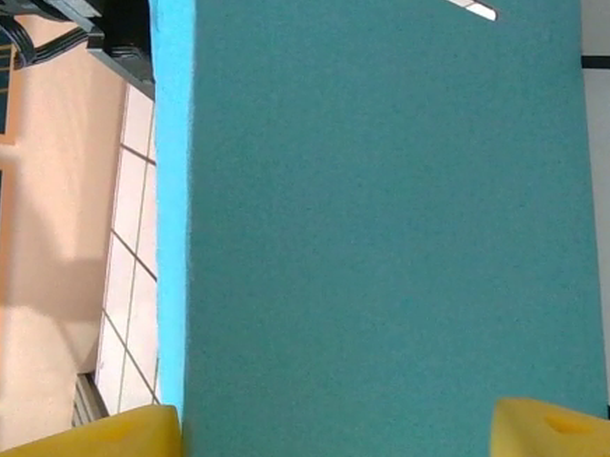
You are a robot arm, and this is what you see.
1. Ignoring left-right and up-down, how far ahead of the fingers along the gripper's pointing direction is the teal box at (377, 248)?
22 mm
